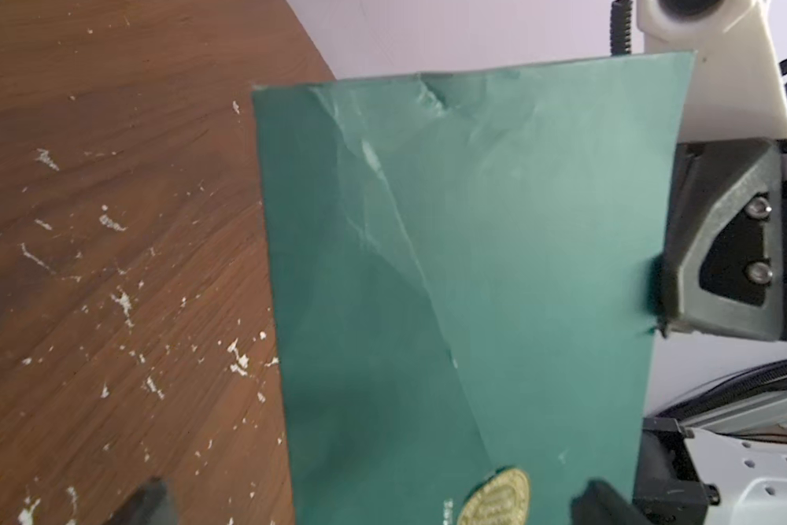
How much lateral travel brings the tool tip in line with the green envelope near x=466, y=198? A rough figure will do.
Right: 2 cm.
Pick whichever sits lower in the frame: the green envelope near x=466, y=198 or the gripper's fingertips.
The gripper's fingertips.
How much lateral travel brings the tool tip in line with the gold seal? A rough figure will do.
Right: 3 cm.
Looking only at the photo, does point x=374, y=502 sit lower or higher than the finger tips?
Lower.
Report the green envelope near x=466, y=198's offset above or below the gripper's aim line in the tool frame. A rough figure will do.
Up: 4 cm.
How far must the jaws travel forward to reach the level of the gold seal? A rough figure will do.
2 cm.
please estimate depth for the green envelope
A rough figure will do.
11 cm.
